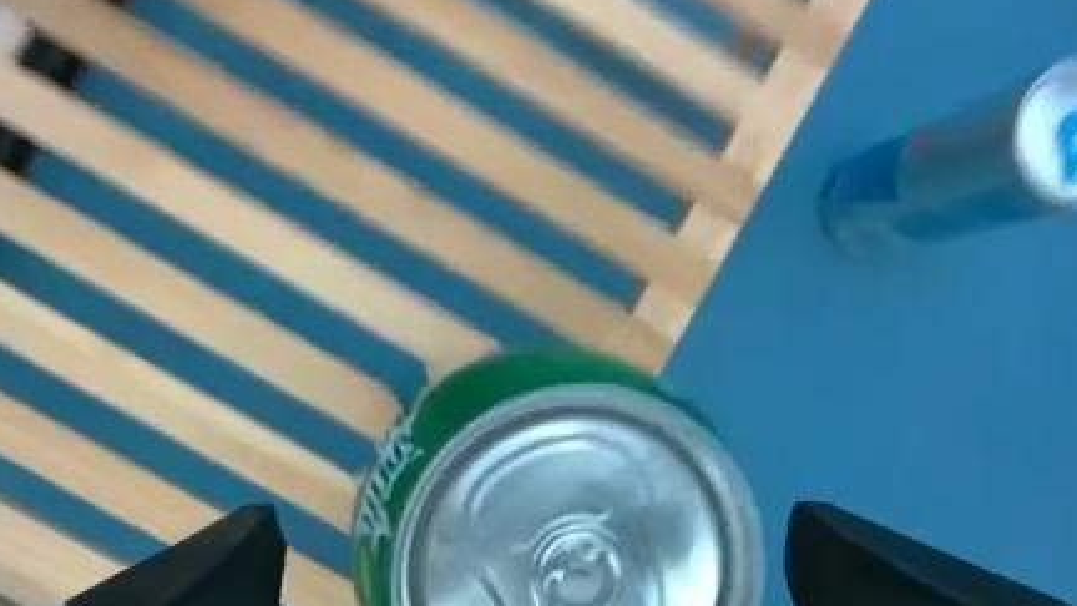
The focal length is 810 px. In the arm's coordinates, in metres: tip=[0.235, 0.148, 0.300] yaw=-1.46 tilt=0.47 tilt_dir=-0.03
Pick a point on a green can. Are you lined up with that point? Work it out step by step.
Green can: at (562, 549)
Spot straight below the gripper: (514, 537)
Gap right in the picture ≈ 0.008 m
Gap up in the picture ≈ -0.002 m
Picture right, in the arm's axes = (cos(yaw), sin(yaw)) = (cos(-1.46), sin(-1.46)) = (0.111, -0.994)
Picture up, in the arm's axes = (-sin(yaw), cos(yaw)) = (0.994, 0.111)
Move = gap right × picture right + gap up × picture up = 0.008 × (0.111, -0.994) + (-0.002) × (0.994, 0.111) = (-0.001, -0.008) m
Target = tip + move = (0.235, 0.148) + (-0.001, -0.008) = (0.234, 0.140) m
Distance to move = √((-0.001)² + (-0.008)²) = 0.008 m
Lined up (within 0.02 m)? 0.008 < 0.02, so yes
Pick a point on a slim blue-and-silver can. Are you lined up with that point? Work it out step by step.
Slim blue-and-silver can: at (1038, 150)
Spot straight below the gripper: (514, 537)
Gap right in the picture ≈ 0.208 m
Gap up in the picture ≈ 0.129 m
Picture right, in the arm's axes = (cos(yaw), sin(yaw)) = (cos(-1.46), sin(-1.46)) = (0.111, -0.994)
Picture up, in the arm's axes = (-sin(yaw), cos(yaw)) = (0.994, 0.111)
Move = gap right × picture right + gap up × picture up = 0.208 × (0.111, -0.994) + 0.129 × (0.994, 0.111) = (0.151, -0.192) m
Target = tip + move = (0.235, 0.148) + (0.151, -0.192) = (0.386, -0.044) m
Distance to move = √(0.151² + (-0.192)²) = 0.244 m
Lined up (within 0.02 m)? 0.244 ≥ 0.02, so no
